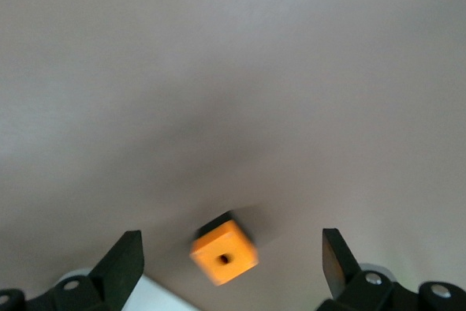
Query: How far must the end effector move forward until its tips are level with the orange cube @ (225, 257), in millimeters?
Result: 314
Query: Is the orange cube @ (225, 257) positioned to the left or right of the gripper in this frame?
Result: left
